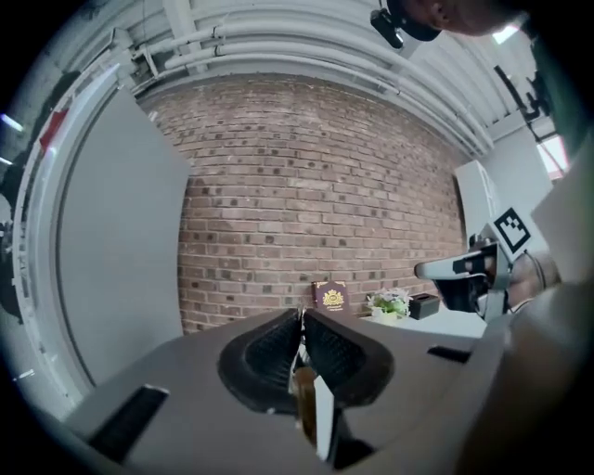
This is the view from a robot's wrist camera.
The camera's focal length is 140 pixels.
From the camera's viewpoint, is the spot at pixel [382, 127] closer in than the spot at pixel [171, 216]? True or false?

false

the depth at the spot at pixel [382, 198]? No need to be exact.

About 75 cm from the camera.

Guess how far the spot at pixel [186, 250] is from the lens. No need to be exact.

Estimated at 59 cm.

